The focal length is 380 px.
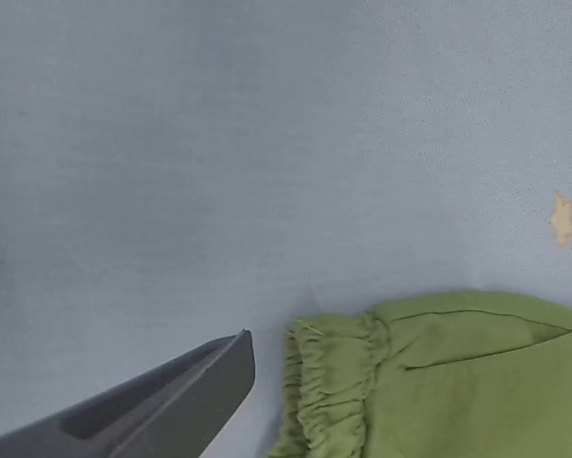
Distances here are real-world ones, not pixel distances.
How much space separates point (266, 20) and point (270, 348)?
111 mm

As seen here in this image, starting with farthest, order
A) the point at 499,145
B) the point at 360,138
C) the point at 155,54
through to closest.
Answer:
1. the point at 499,145
2. the point at 360,138
3. the point at 155,54

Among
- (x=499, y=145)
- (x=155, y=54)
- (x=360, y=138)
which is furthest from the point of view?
(x=499, y=145)

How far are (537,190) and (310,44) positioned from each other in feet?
0.548

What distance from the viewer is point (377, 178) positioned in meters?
0.148

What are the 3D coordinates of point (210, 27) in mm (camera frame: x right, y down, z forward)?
(-28, -62, 117)

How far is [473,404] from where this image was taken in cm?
15.0

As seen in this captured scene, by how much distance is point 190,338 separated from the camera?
0.122m

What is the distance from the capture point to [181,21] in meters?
0.114

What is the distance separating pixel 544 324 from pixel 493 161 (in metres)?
0.095

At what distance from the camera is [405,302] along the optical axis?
14.7cm

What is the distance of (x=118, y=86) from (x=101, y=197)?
31 millimetres

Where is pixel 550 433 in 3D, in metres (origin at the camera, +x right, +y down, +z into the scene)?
(0.119, 0.109, 0.151)

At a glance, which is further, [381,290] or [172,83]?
[381,290]

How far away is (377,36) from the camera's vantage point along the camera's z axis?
0.144 metres

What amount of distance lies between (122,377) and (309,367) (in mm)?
56

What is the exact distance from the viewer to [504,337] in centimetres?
16.1

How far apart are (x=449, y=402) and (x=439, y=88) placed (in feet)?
0.466

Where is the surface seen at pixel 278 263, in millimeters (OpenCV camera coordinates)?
(-3, 11, 133)

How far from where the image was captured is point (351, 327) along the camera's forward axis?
0.133 m

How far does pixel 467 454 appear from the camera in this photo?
141mm

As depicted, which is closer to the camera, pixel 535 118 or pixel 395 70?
pixel 395 70

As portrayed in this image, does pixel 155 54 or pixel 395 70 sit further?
pixel 395 70
